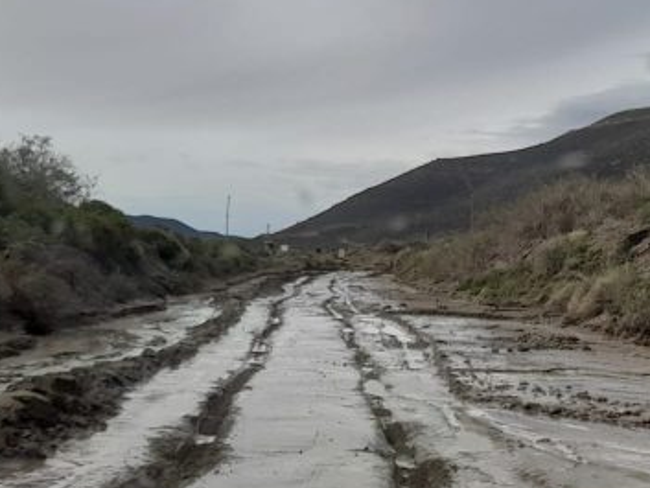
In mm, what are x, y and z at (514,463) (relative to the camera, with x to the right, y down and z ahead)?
(1518, 1752, 8464)

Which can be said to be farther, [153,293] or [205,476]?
[153,293]

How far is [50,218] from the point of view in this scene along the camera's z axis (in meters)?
33.4

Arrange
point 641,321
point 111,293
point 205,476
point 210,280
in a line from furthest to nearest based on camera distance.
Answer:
1. point 210,280
2. point 111,293
3. point 641,321
4. point 205,476

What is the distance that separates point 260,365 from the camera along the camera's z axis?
1585cm

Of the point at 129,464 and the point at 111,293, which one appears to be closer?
the point at 129,464

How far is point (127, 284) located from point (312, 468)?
27.5 metres

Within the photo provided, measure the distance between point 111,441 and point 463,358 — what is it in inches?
324

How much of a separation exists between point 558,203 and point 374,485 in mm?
34968

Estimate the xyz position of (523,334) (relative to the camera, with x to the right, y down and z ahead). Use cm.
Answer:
(396, 180, 2108)

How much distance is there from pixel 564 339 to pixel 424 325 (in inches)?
212

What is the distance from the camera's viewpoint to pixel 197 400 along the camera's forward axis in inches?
476

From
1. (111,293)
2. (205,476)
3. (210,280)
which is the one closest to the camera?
(205,476)

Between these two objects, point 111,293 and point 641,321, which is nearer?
point 641,321

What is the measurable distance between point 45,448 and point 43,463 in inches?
22.7

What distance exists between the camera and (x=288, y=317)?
2690cm

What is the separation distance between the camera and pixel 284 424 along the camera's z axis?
1043cm

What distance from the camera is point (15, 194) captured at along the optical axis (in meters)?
35.4

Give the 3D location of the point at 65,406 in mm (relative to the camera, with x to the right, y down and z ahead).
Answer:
(-2615, 1640, 10902)

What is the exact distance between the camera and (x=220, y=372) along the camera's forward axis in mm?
14885

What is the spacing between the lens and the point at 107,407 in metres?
11.3

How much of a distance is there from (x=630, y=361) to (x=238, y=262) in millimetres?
57574

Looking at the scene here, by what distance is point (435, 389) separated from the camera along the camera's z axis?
42.9 ft
